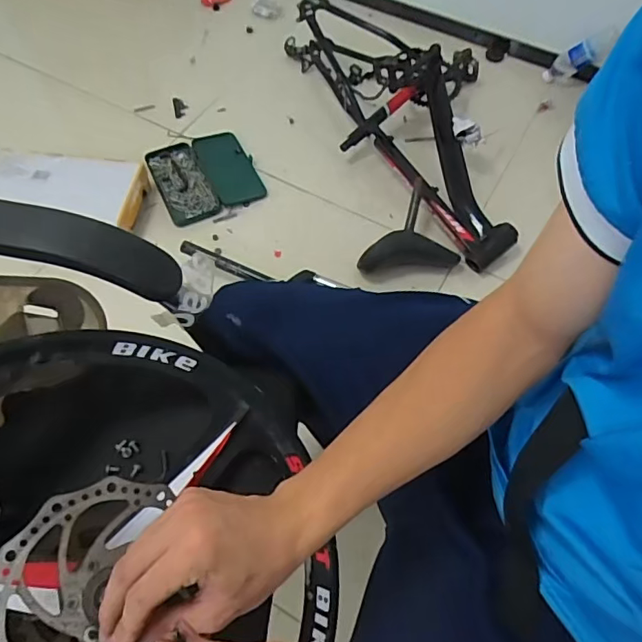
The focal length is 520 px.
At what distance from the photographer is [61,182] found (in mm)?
1202

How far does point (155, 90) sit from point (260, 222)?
66.6cm

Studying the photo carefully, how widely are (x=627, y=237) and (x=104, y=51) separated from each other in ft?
5.585

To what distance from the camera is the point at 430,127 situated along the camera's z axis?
1417mm

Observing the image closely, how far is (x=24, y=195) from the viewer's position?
119.2cm

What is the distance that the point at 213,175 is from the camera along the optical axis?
127.3 cm

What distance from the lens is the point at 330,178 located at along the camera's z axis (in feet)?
4.343

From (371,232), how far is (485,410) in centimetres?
91.0

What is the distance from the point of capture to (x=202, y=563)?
303mm

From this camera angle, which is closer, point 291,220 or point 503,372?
point 503,372

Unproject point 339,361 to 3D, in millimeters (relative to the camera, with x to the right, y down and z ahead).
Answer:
(20, 45, 575)

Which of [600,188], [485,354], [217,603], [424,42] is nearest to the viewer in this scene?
[600,188]

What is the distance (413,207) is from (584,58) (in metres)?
0.754

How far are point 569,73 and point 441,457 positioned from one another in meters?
1.490

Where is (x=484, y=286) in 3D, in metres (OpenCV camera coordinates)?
(0.365, -0.077, 1.147)

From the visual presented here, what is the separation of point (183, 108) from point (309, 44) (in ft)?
1.479

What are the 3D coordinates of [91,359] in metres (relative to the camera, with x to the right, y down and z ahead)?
(-0.205, 0.034, 0.461)

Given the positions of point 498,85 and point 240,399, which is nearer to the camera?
point 240,399

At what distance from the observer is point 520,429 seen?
0.432m

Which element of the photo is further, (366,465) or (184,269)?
(184,269)

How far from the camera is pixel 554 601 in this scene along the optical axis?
0.400 meters

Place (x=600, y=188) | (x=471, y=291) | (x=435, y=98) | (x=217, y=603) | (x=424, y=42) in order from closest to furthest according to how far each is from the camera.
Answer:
(x=600, y=188), (x=217, y=603), (x=471, y=291), (x=435, y=98), (x=424, y=42)

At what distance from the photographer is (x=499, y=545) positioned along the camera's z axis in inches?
17.54
